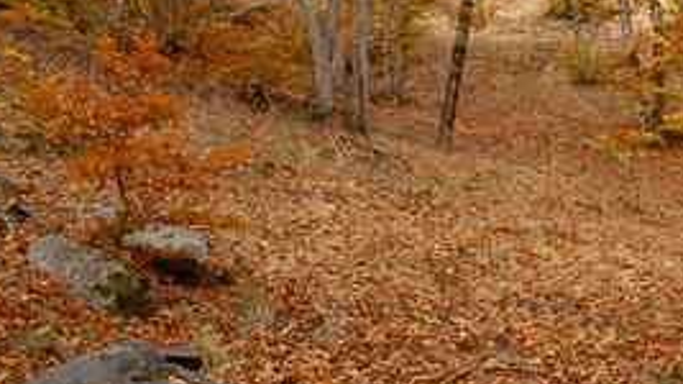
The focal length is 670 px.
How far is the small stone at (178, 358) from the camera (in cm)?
443.8
